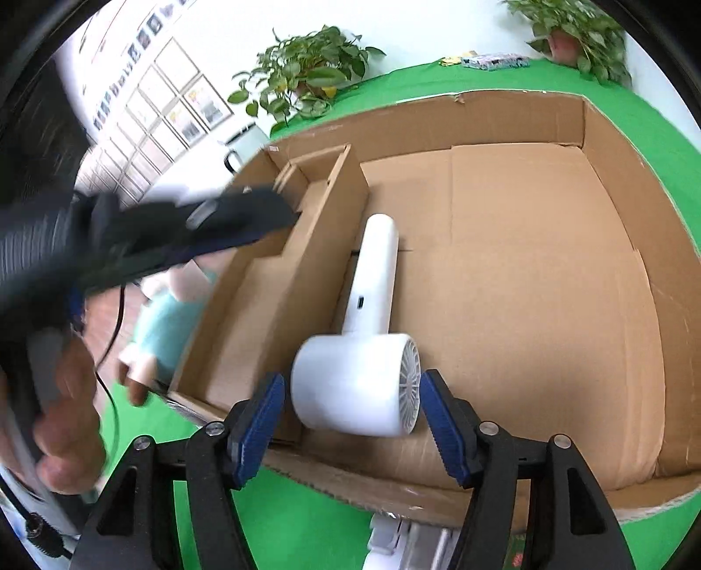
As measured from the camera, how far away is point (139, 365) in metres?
0.147

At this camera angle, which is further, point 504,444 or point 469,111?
point 469,111

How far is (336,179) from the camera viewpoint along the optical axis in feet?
0.644

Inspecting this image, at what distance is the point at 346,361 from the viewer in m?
0.121

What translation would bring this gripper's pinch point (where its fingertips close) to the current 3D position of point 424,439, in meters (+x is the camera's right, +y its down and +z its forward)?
(0.039, 0.037, 0.001)

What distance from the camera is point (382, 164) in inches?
11.34

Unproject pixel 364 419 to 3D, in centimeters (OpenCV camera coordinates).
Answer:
(0.6, 4.9, 10.8)

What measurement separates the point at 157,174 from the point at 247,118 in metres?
1.068

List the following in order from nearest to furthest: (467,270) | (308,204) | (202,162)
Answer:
(467,270), (308,204), (202,162)

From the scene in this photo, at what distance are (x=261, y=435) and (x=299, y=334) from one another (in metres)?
0.084

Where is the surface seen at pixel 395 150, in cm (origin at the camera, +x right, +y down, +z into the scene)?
(5.4, -18.4, 28.1)

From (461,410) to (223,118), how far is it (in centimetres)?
154.8

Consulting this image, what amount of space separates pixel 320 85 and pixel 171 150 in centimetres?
134.1

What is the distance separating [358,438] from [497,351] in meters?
0.095

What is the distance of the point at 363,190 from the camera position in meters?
0.243

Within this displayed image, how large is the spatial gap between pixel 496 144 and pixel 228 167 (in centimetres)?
46.7

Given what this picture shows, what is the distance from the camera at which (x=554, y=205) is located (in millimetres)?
160

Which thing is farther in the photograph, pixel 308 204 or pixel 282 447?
pixel 308 204

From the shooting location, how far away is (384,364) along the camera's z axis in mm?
113

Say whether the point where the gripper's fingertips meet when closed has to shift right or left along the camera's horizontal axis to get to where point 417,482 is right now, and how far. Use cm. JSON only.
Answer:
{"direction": "right", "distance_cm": 3.5}

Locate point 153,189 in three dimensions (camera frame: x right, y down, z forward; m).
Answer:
(-1.642, -0.962, 1.647)

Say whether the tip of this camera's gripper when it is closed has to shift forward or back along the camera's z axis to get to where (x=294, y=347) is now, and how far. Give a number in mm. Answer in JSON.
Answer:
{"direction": "forward", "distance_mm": 26}

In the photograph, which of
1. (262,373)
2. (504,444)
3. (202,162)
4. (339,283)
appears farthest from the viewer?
(202,162)

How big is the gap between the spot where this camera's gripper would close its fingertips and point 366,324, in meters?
0.033

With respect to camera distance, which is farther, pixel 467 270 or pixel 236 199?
pixel 467 270

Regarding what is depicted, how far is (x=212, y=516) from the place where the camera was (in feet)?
0.134

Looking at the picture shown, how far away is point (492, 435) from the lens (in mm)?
70
